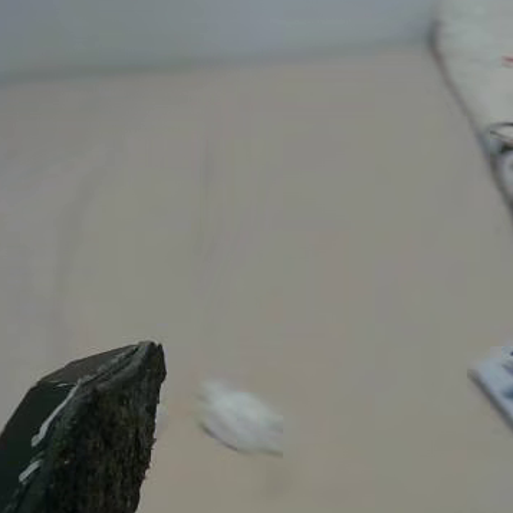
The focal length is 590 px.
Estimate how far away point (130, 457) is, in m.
0.091
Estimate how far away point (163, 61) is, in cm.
94.9
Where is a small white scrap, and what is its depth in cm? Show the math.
Position in the image: (236, 418)
Edge pixels: (203, 406), (282, 437)
Apparent size = sqrt((282 - 203)**2 + (437 - 406)**2) = 85 px
Actual size ~ 6.5 cm
Distance from the camera = focal length * actual size / apparent size = 590 * 6.5 / 85 = 45.1 cm
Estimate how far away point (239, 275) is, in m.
0.572
